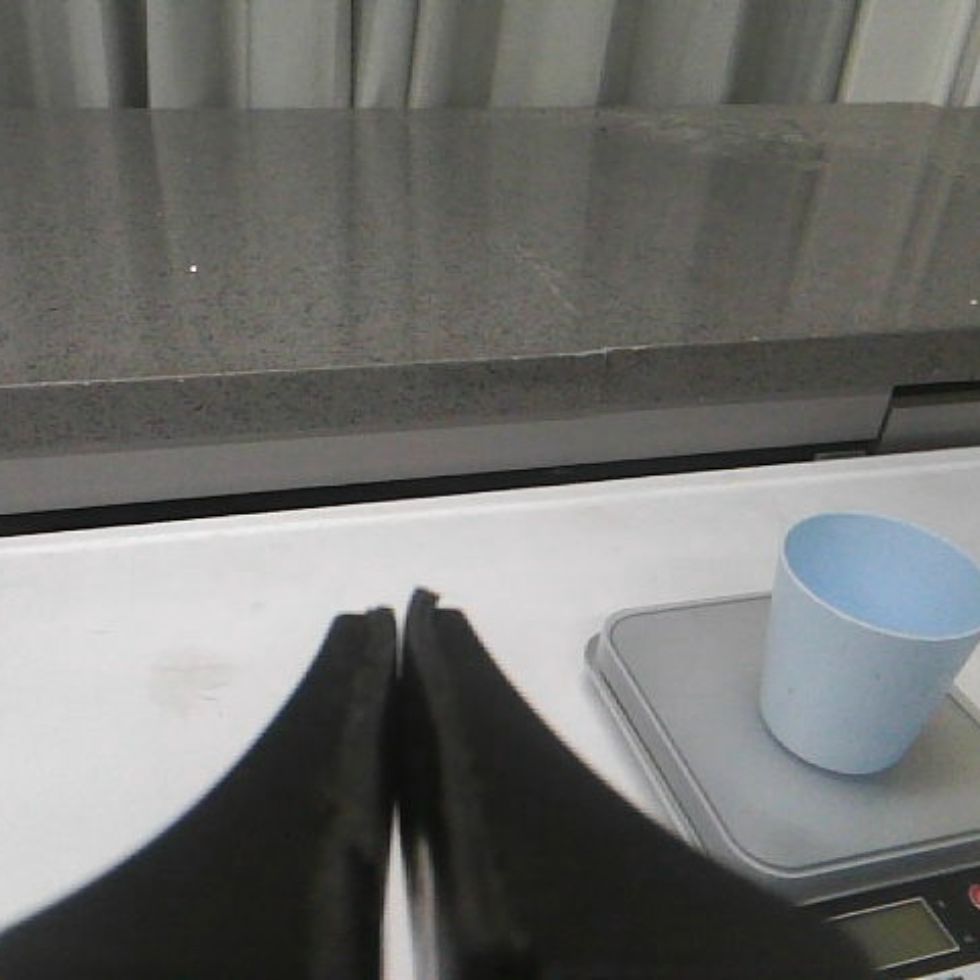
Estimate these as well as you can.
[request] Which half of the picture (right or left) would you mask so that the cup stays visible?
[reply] left
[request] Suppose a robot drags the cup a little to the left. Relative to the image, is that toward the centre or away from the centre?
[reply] toward the centre
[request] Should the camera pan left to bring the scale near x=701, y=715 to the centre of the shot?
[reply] no
